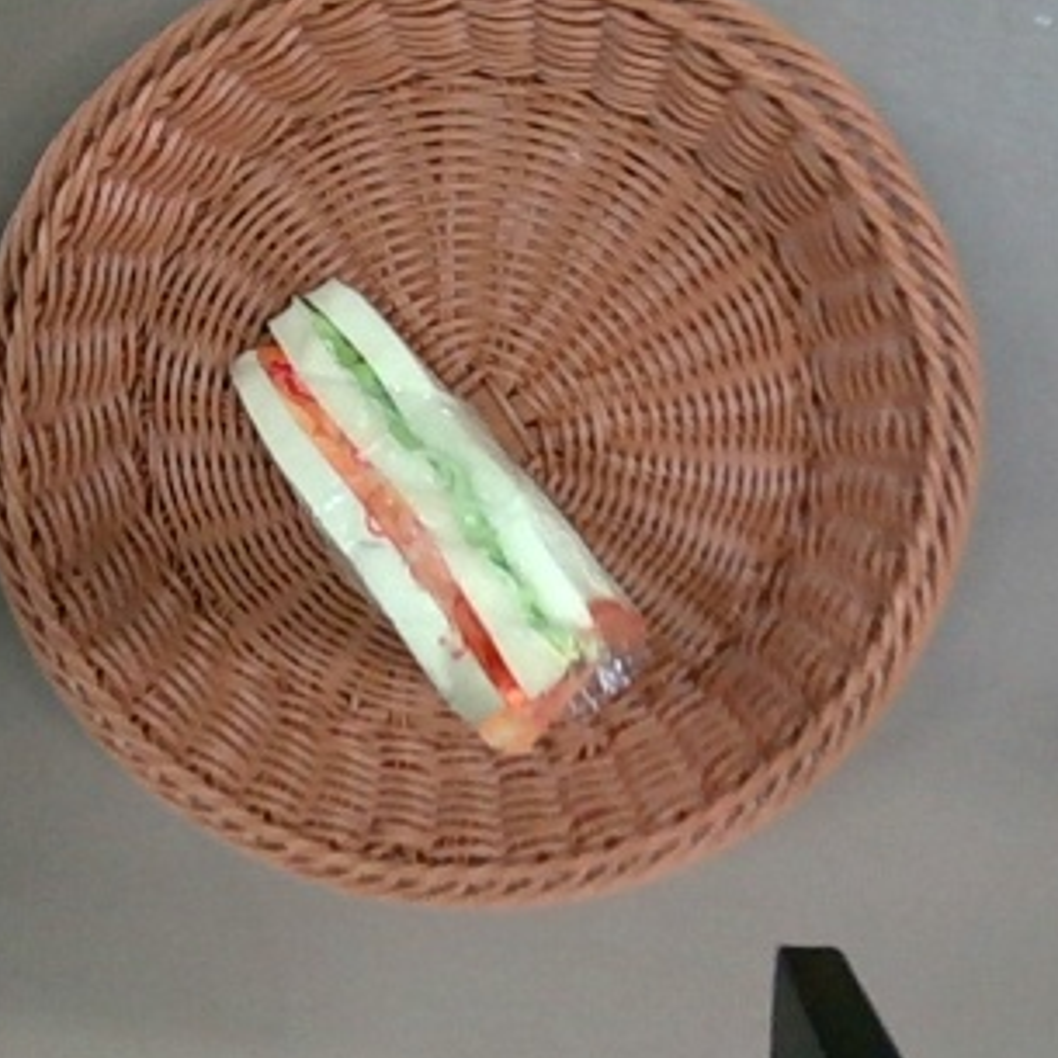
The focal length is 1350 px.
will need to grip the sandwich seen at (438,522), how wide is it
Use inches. 2.0 inches
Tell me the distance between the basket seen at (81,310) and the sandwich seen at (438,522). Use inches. 5.2 inches
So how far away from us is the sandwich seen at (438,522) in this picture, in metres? 0.354 metres
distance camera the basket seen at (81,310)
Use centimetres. 39.8 centimetres
